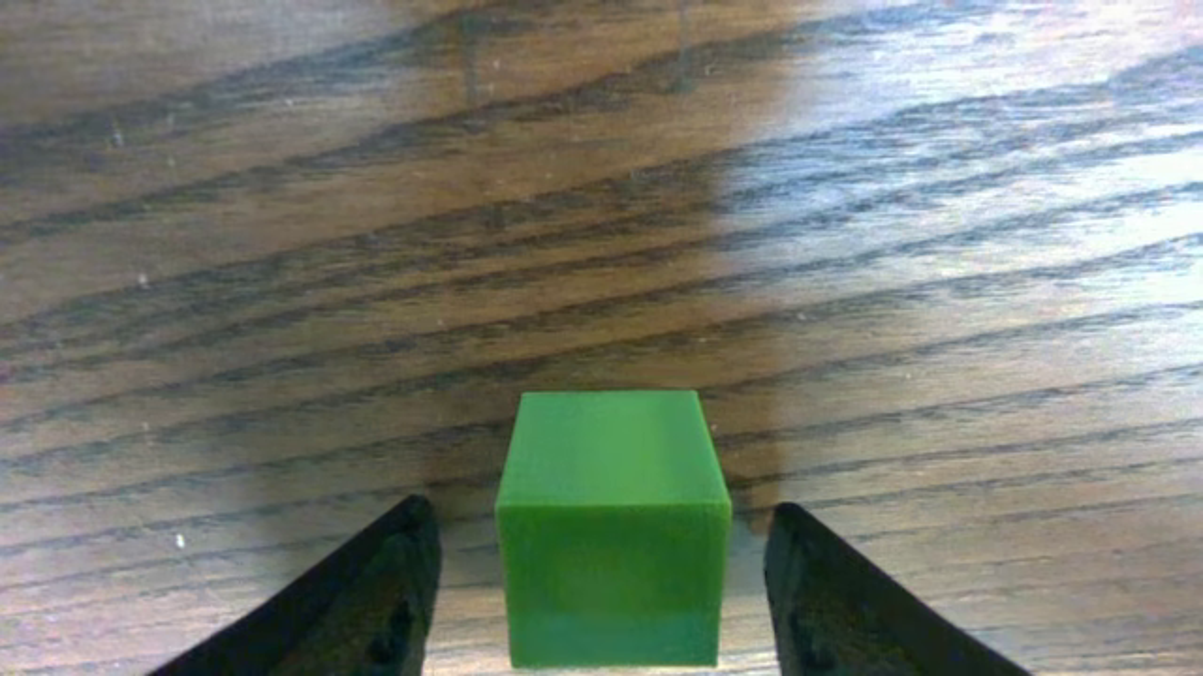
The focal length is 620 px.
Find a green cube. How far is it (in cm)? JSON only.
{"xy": [611, 500], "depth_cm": 7.0}
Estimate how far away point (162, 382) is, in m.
0.090
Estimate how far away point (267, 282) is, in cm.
8.4
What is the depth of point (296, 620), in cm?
6.2
